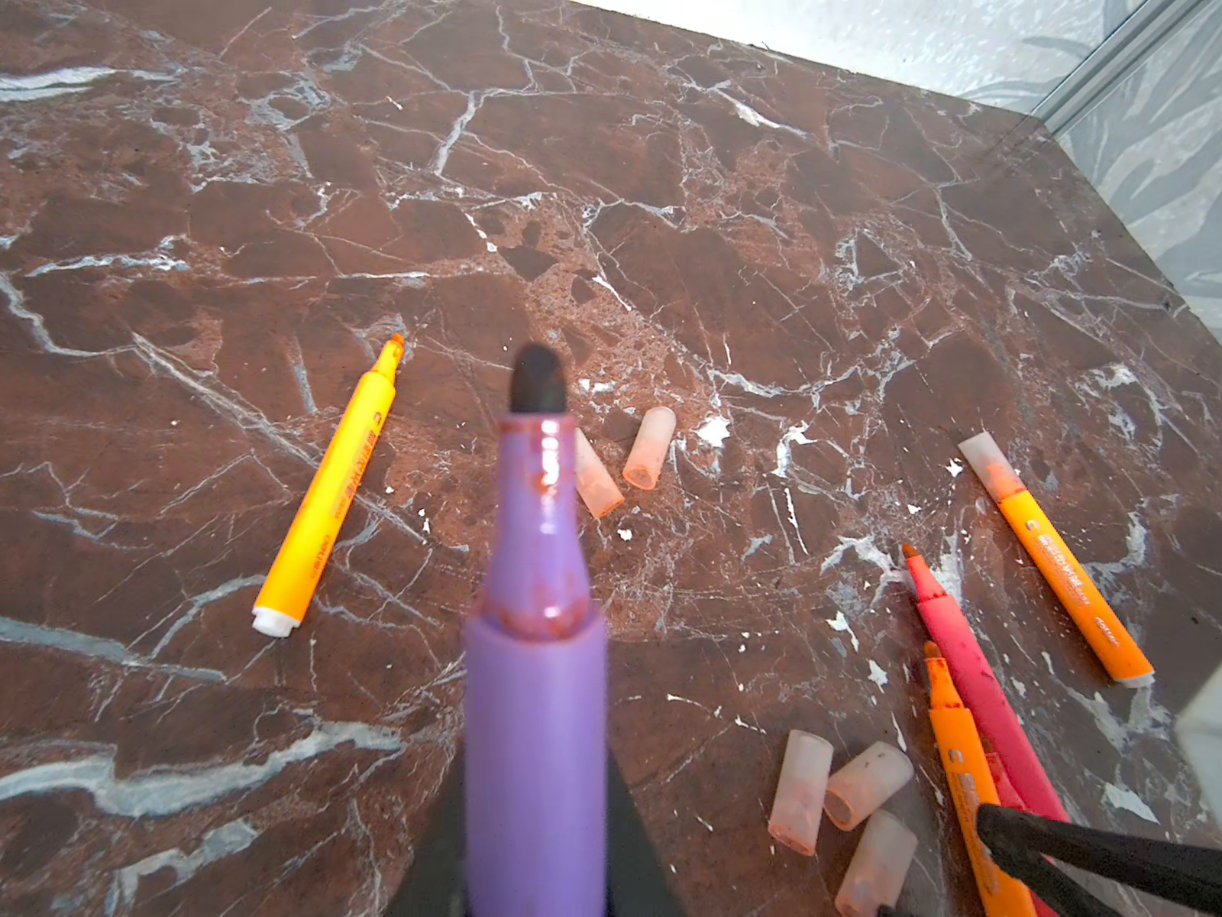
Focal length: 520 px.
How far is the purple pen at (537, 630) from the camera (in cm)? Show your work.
Physical size: about 1.4 cm
Endpoints: (464, 630), (605, 630)
Size in the image = 605 - 464 = 141 px
Distance from the camera = focal length * physical size / size in the image = 520 * 1.4 / 141 = 5.2 cm
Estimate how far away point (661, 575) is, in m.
0.223
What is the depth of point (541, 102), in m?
0.346
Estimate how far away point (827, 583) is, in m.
0.243
